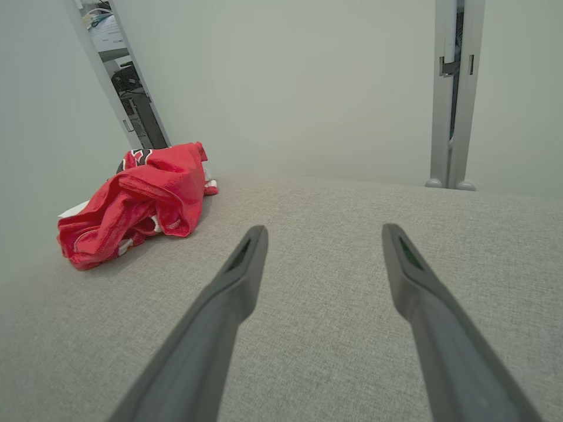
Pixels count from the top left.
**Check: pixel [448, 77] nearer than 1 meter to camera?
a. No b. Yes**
b.

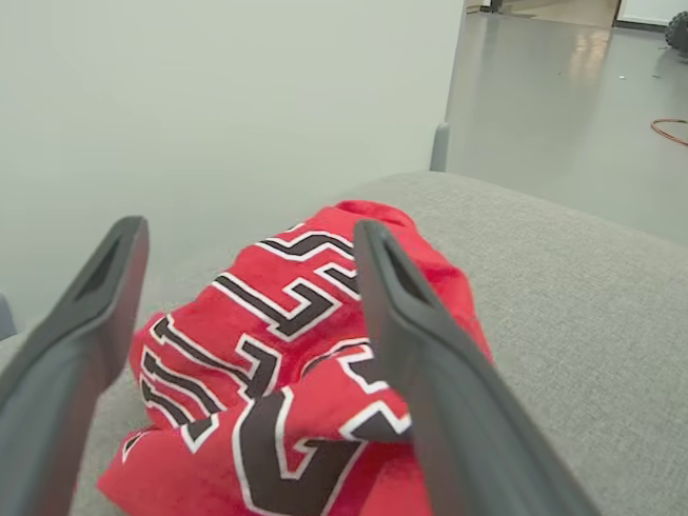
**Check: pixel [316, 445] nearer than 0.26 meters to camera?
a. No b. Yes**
b.

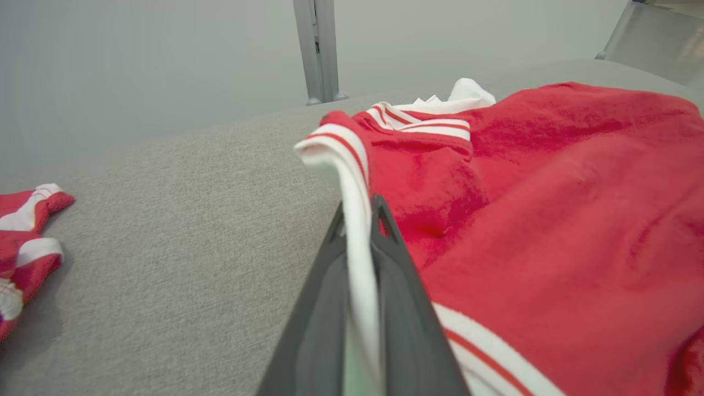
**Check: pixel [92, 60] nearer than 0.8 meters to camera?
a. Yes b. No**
a.

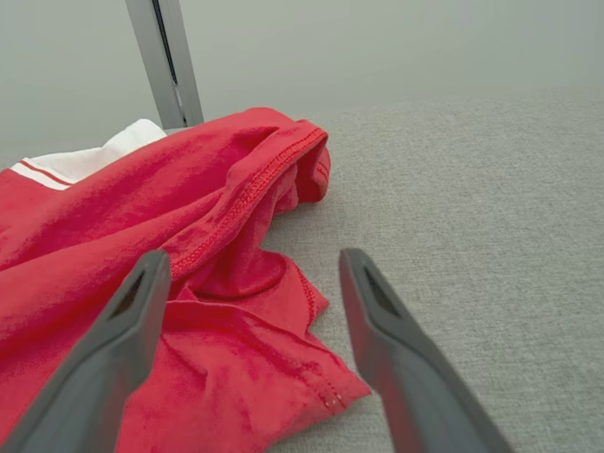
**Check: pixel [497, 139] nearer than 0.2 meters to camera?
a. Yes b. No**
b.

